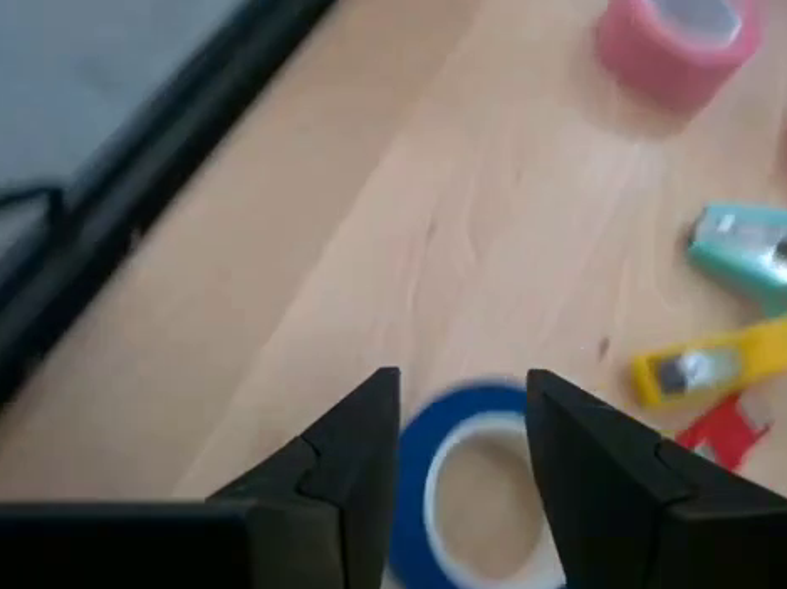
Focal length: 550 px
So the gripper's too far from the blue tape roll at (484,403) — which way should it move in the image, up or down? down
In this photo, would you say the blue tape roll at (484,403) is down or up from the pink tape roll at (675,44)? down
Looking at the image, is the pink tape roll at (675,44) to the left or to the right of the gripper's fingertips? right
